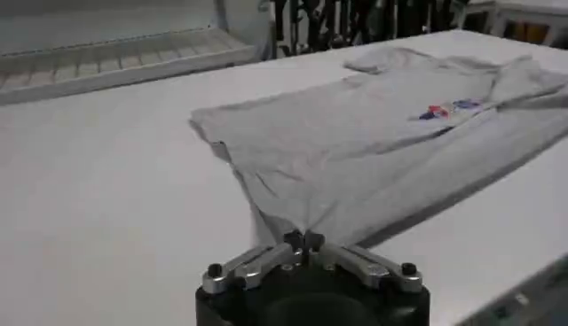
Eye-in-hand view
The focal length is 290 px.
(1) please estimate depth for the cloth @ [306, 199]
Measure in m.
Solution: That's 0.28 meters.
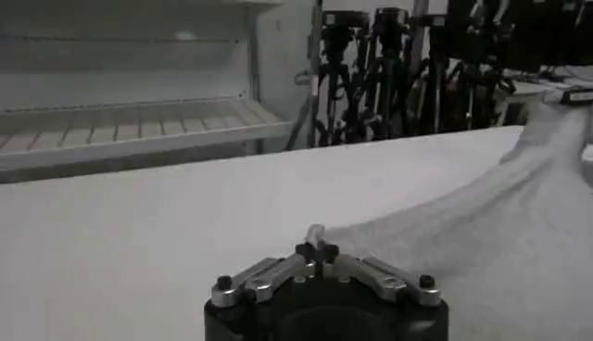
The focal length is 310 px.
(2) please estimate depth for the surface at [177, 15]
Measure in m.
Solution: That's 1.03 meters.
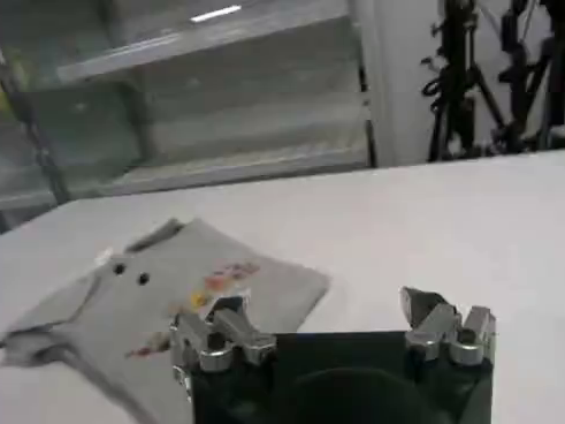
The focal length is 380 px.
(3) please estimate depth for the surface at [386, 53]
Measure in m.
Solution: That's 1.38 meters.
